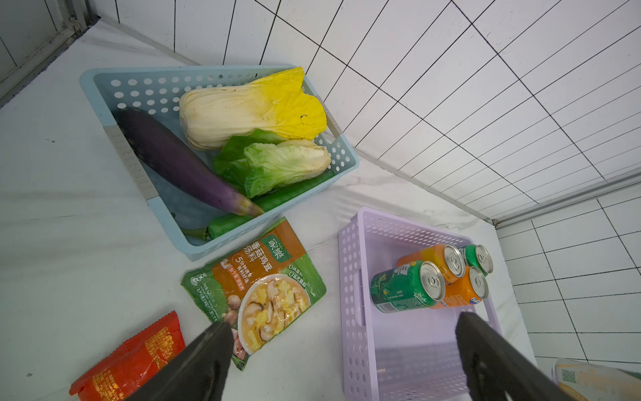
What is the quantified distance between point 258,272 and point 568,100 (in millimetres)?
645

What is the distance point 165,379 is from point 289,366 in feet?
0.916

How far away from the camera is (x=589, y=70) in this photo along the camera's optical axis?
396mm

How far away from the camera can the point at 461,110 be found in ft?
1.554

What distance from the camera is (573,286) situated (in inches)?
24.84

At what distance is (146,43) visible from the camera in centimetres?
36.9

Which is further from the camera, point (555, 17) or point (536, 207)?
point (536, 207)

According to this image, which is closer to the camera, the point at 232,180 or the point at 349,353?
the point at 232,180

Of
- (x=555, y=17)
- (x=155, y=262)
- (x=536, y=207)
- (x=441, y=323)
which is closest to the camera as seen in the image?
(x=155, y=262)

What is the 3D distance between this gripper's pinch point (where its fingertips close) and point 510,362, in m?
0.060

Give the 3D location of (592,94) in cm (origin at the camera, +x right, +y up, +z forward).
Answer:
(49.9, 19.3, 43.0)

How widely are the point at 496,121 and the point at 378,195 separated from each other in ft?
0.966

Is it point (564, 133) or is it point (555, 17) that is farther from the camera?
point (564, 133)

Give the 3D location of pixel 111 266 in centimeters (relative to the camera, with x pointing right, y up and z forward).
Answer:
(-23.4, -6.5, 23.8)

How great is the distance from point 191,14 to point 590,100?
736 mm

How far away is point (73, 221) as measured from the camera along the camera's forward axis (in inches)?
9.27

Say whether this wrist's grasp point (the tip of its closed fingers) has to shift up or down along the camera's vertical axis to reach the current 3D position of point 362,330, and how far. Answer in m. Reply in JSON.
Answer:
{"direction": "down", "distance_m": 0.106}

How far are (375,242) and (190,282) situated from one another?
0.324 m

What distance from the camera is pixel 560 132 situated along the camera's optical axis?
50.4 centimetres

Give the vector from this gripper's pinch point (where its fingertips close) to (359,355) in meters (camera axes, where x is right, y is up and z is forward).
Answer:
(0.036, -0.136, 0.195)

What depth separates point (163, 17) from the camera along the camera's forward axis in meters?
0.349

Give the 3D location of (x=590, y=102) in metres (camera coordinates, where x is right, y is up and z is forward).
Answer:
(0.511, 0.184, 0.443)

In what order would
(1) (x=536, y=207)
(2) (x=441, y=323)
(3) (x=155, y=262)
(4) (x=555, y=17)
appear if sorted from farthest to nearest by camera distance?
(1) (x=536, y=207), (2) (x=441, y=323), (4) (x=555, y=17), (3) (x=155, y=262)

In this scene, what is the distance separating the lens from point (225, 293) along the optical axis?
27.5 centimetres

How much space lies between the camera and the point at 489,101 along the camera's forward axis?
17.81 inches

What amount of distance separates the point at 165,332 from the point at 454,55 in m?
0.547

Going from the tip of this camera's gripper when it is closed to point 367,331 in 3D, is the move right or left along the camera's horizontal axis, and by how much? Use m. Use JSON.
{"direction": "right", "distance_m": 0.045}
